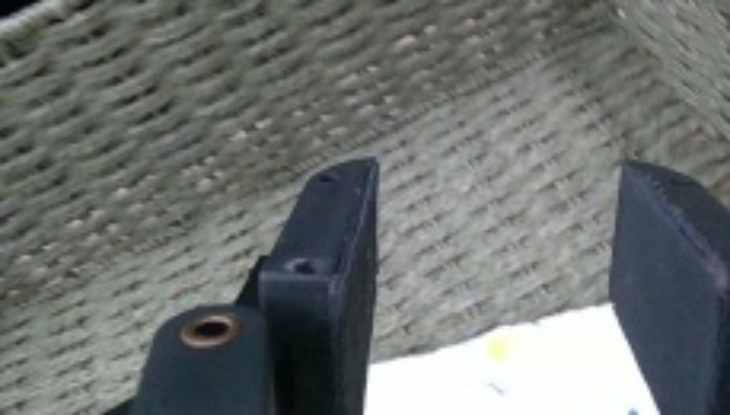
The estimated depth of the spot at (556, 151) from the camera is twenty-seven centimetres.
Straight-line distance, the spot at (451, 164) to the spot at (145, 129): twelve centimetres.
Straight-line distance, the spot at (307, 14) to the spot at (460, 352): thirteen centimetres.
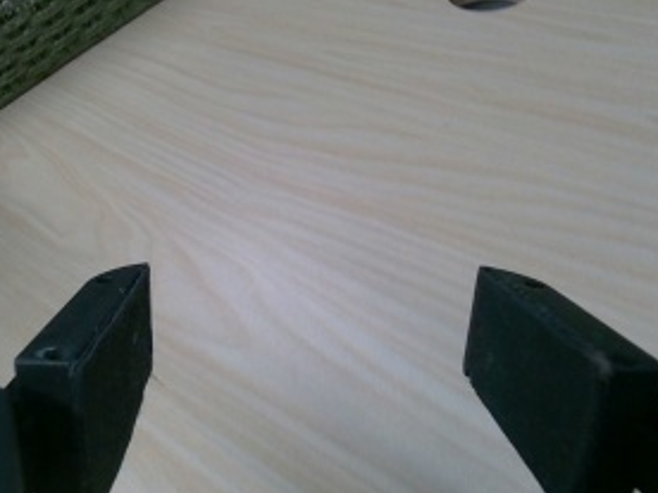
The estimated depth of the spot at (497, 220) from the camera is twenty-three centimetres.
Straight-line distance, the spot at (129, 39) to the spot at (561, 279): thirty-four centimetres.
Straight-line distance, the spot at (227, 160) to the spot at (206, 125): four centimetres.
